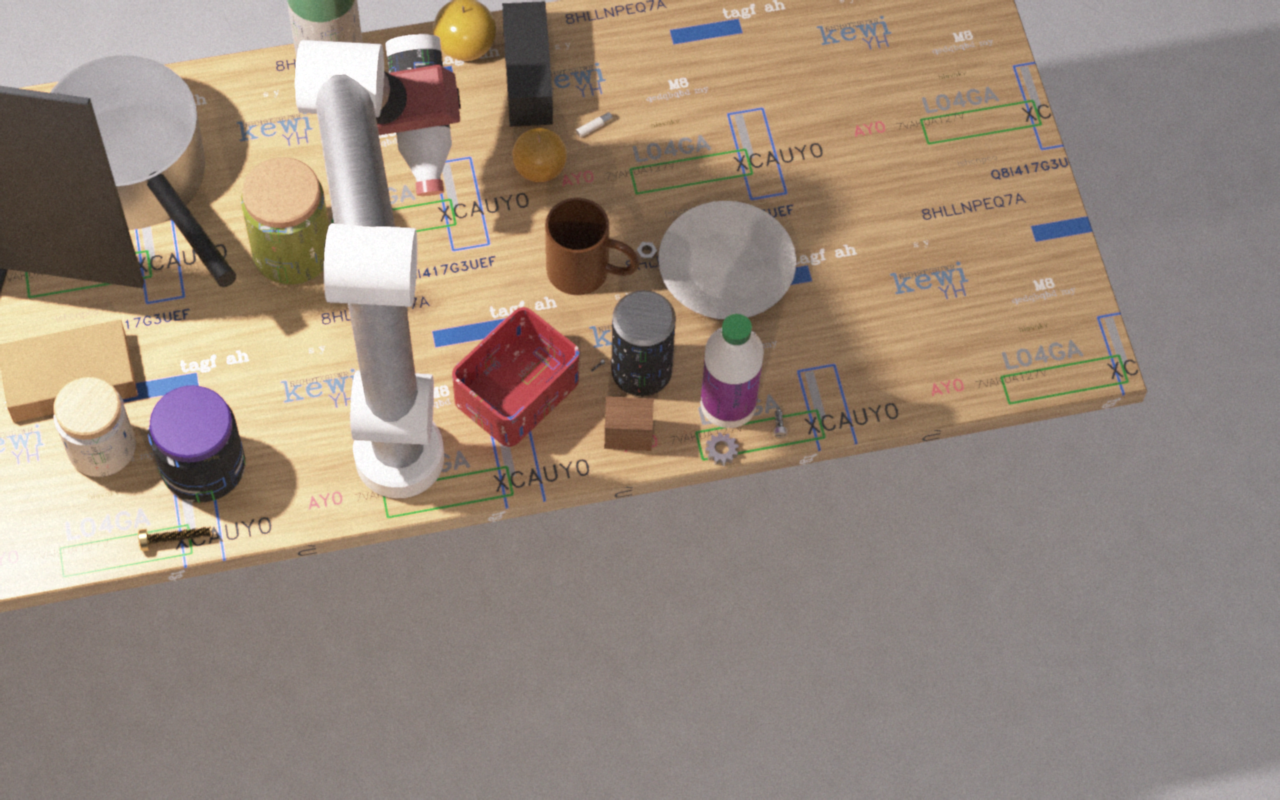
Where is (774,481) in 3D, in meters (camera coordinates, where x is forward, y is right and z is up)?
(3.486, 0.179, -0.109)

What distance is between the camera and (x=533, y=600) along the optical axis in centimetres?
340.0

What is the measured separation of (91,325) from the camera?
279.4 centimetres

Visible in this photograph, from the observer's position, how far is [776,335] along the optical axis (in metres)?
2.846

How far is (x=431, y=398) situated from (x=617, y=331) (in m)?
0.206

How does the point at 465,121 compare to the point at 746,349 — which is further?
the point at 465,121

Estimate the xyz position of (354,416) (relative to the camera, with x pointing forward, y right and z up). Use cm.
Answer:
(262.7, -28.6, -1.7)

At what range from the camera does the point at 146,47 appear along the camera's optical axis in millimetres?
3786

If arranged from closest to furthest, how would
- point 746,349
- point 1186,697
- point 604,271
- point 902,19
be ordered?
point 746,349, point 604,271, point 902,19, point 1186,697

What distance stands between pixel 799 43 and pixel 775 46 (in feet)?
0.093

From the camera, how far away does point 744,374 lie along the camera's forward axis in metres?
2.689

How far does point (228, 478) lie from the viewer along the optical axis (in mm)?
2714

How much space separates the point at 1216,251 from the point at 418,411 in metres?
1.479

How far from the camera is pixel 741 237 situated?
2897 millimetres

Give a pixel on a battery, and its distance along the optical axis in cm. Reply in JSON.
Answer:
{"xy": [594, 124], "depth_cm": 295.5}

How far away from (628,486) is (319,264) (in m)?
0.421

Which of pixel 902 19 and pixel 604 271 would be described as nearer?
pixel 604 271

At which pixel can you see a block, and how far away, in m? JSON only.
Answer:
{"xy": [628, 423], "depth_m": 2.738}

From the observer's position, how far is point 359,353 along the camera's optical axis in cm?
251.6
